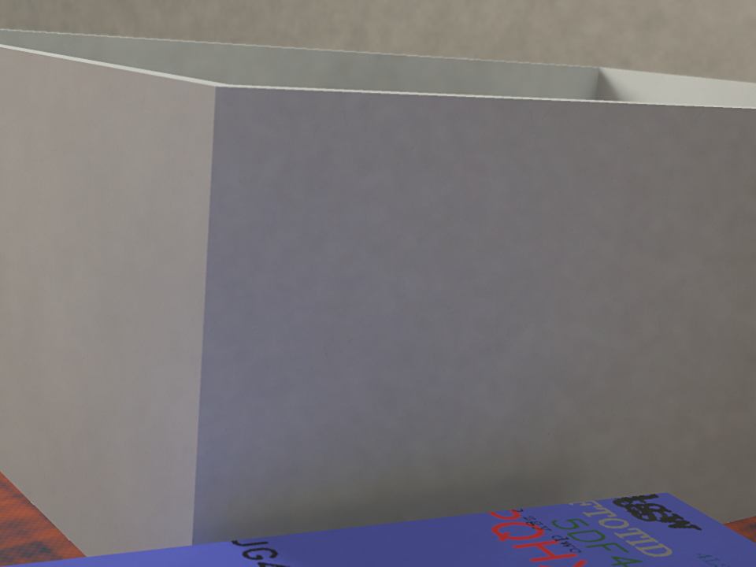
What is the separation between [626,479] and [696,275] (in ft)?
0.189

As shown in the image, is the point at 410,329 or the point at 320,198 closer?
the point at 320,198

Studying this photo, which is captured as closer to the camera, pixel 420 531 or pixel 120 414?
pixel 420 531

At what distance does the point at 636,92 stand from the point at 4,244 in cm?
42.1

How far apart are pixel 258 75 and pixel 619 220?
0.985 feet

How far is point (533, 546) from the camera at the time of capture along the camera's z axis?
0.865 ft

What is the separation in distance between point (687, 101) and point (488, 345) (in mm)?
393

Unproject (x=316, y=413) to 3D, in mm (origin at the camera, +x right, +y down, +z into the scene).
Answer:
(-13, 28, 274)

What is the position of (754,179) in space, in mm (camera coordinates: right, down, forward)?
(102, -28, 342)

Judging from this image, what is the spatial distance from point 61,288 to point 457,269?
0.332 feet

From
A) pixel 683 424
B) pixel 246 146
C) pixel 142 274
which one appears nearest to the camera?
pixel 246 146

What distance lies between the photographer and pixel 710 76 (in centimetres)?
314.2

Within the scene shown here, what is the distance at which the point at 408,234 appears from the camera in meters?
0.278

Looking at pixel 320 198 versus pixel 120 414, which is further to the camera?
pixel 120 414

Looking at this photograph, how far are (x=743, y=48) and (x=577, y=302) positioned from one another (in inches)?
116.38

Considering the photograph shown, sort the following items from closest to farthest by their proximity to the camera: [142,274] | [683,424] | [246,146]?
[246,146]
[142,274]
[683,424]

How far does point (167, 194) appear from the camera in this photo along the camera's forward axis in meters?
0.263

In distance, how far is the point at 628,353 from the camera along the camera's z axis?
12.90 inches

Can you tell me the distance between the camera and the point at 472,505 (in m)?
0.307

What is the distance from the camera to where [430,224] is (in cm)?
28.1

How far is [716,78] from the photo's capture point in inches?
123.40

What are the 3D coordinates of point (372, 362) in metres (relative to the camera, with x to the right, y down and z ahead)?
(-0.001, 0.018, 0.280)

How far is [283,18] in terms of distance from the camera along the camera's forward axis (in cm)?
391.4
